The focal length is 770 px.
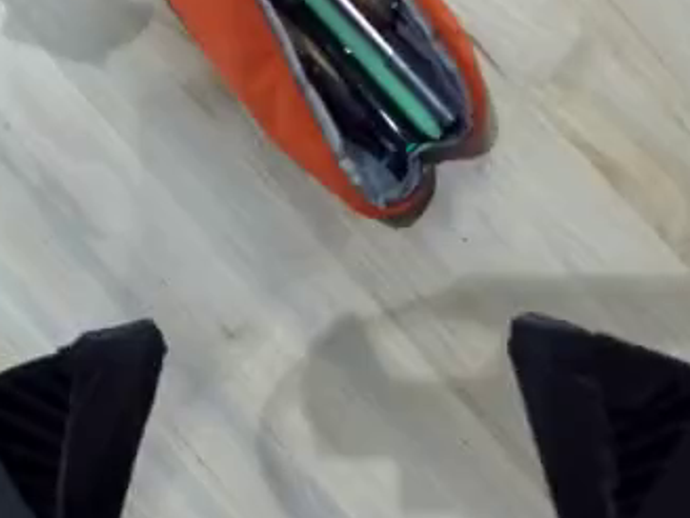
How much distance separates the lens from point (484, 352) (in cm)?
42.1

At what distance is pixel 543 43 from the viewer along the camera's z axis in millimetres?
417

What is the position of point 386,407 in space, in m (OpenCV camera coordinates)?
(0.023, 0.083, 0.428)

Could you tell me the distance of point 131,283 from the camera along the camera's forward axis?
449 millimetres

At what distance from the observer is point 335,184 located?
361mm

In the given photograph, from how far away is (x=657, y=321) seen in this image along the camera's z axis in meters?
0.41

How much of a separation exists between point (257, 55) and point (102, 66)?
0.452 ft

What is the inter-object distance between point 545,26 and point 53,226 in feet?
0.99

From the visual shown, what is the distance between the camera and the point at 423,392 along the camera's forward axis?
0.42 metres

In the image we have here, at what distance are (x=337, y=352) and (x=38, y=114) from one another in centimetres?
22.6

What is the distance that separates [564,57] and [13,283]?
341 millimetres

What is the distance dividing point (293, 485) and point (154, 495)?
0.275 ft

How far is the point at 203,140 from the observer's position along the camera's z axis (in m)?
0.44

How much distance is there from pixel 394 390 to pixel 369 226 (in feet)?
0.30

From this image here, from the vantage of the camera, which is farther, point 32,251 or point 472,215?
point 32,251

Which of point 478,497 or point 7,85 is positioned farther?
point 7,85

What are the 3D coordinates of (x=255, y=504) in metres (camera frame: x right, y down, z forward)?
(-0.052, 0.142, 0.438)

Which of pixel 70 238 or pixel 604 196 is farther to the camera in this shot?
pixel 70 238

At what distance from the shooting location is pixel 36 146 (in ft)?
1.50

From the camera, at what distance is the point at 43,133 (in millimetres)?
456

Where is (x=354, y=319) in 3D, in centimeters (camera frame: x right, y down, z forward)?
(0.5, 3.4, 43.1)
